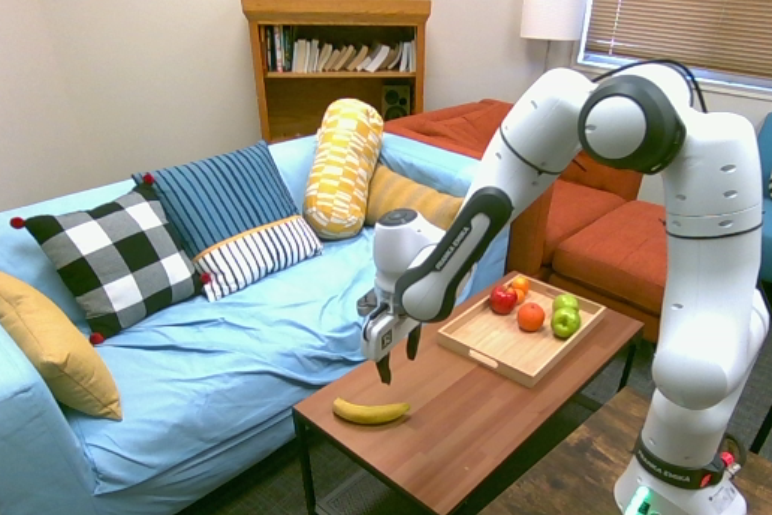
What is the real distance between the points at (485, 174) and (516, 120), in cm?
8.4
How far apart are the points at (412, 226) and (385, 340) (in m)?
0.221
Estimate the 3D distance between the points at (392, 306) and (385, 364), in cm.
13.2
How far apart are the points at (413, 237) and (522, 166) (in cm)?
24.1
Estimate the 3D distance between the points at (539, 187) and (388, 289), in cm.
33.0
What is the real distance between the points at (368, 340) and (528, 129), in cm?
46.2
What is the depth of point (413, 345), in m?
1.216
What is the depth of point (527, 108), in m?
0.775
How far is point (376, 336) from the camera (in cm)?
105.6
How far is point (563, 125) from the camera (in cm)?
76.7
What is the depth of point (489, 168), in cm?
83.4
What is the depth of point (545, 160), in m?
0.801
